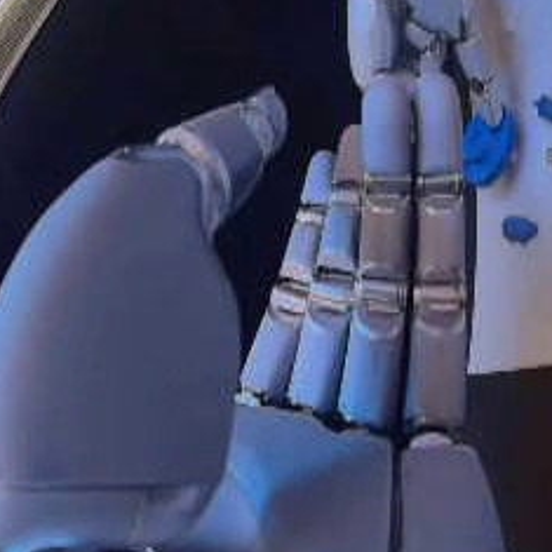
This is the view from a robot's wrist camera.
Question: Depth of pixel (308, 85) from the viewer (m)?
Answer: 0.826 m

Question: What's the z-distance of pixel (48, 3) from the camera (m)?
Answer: 1.054 m

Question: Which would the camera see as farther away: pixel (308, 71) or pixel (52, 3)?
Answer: pixel (52, 3)

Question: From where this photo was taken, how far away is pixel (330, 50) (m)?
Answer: 0.835 m

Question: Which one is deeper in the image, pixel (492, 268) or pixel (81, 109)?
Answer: pixel (81, 109)

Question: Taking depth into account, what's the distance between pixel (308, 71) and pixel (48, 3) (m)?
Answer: 1.376 m

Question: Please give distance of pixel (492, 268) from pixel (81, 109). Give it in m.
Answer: 1.140 m

